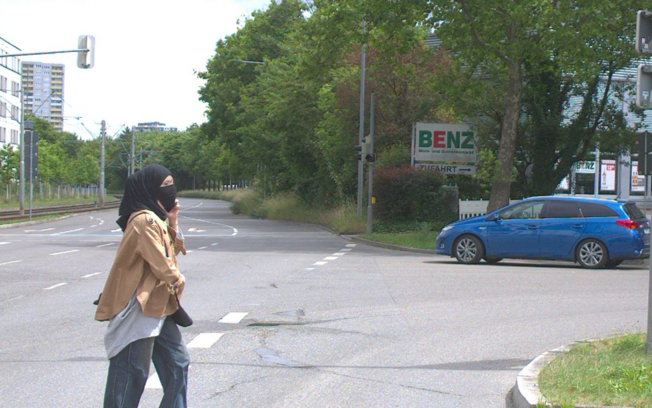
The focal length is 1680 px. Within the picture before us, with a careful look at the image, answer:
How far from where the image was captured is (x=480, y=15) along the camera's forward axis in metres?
46.8

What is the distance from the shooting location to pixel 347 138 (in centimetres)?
5957

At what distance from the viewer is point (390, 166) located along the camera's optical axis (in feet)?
180

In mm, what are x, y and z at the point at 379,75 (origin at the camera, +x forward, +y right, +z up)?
(57795, 1847, 4384)

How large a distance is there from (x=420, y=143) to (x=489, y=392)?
46.9m

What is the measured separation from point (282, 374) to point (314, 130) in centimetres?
5595

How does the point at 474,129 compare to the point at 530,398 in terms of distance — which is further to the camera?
the point at 474,129

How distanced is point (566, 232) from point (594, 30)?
10.8 m

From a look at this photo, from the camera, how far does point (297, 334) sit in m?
17.4

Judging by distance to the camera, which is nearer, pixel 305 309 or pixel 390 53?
pixel 305 309

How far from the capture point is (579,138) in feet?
174

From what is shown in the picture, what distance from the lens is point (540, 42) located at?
147 feet

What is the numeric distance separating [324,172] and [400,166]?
794 inches

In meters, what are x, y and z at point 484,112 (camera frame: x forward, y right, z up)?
(53.23, 5.01, 2.87)

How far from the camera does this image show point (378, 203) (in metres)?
55.4

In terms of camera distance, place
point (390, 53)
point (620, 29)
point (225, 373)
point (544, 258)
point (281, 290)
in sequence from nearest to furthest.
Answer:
point (225, 373) → point (281, 290) → point (544, 258) → point (620, 29) → point (390, 53)

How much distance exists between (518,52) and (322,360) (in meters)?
32.4

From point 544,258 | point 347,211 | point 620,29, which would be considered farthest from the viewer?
point 347,211

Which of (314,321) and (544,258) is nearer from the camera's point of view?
(314,321)

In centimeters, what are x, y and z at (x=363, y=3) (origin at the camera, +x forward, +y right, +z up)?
(4237, 93, 500)

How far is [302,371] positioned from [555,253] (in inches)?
811

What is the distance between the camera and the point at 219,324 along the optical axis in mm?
18412

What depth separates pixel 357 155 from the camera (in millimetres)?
59483
